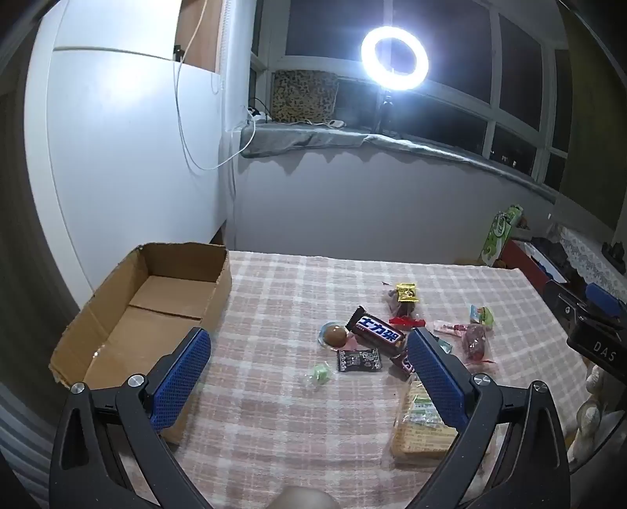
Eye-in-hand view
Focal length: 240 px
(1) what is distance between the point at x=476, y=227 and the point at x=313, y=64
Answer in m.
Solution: Approx. 1.224 meters
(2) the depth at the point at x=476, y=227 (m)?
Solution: Approx. 0.831 meters
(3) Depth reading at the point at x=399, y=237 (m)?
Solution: Approx. 0.861 meters
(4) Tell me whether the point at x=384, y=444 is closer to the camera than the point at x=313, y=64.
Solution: Yes
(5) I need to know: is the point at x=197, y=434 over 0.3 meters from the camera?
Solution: No
